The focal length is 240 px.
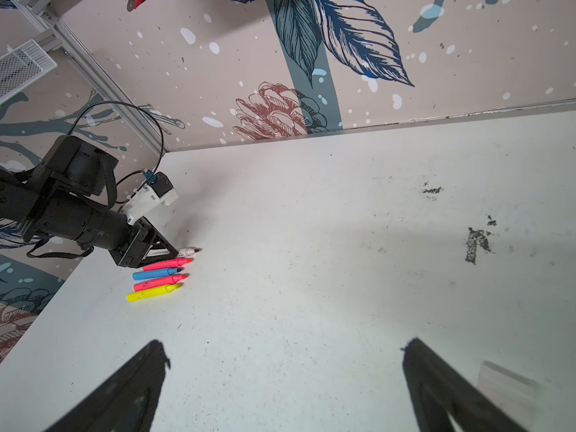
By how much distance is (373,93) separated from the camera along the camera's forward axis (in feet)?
1.54

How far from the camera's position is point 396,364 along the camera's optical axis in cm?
25.9

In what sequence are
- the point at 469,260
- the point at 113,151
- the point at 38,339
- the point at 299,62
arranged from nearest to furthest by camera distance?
the point at 469,260 → the point at 299,62 → the point at 38,339 → the point at 113,151

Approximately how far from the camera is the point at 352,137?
1.596 ft

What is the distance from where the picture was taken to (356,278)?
0.33 m

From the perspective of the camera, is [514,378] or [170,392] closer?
[514,378]

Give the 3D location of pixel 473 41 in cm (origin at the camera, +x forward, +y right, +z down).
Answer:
(36.1, 27.8, -24.4)

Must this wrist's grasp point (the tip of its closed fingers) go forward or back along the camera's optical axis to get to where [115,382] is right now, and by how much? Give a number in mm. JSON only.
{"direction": "back", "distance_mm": 24}

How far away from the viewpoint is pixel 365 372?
0.27 meters

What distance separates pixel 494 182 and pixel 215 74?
57.2 centimetres

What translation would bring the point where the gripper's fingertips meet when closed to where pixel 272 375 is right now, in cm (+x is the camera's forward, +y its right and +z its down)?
(20.4, -1.7, 13.3)

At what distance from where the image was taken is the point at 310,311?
0.32 m

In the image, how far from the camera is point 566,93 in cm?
36.5

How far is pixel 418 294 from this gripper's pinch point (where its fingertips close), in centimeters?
24.9

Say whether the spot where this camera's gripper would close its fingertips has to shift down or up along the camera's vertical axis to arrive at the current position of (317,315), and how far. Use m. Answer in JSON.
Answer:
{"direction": "down", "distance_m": 0.072}

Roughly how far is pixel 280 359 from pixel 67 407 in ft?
1.21

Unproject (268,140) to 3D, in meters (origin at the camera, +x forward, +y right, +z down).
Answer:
(0.650, -0.051, -0.191)

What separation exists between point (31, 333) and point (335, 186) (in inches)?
28.15

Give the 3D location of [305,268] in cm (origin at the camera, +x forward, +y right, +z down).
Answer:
(36.4, 2.6, 7.2)

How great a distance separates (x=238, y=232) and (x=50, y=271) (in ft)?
1.82

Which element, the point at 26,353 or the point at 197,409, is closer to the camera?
the point at 197,409

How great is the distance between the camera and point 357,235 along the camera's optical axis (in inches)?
14.16

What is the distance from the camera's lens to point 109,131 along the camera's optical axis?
71.8 centimetres

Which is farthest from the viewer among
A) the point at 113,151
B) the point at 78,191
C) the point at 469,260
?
the point at 113,151

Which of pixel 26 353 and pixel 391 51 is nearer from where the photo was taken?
pixel 391 51

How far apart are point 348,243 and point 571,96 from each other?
39.5 cm

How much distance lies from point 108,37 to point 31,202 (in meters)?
0.50
